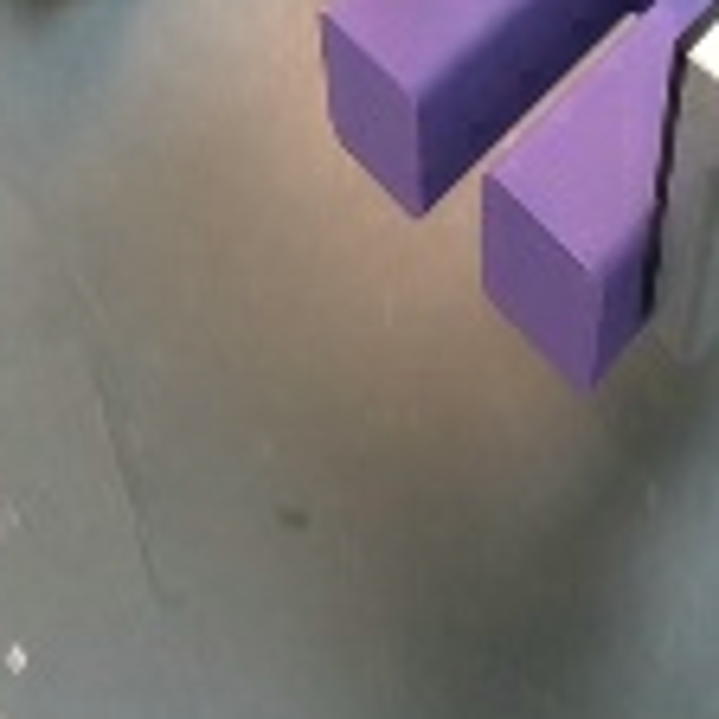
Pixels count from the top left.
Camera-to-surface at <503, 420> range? 19.2 cm
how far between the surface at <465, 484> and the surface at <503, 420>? 1.3 cm
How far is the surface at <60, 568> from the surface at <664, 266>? 11.6 cm
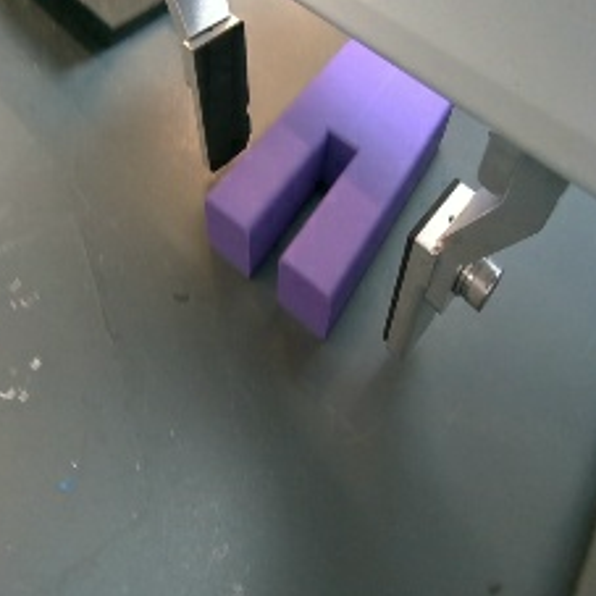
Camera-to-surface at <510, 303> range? 15.5 cm
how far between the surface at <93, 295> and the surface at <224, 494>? 7.2 cm
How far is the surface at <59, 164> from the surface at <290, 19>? 13.6 cm
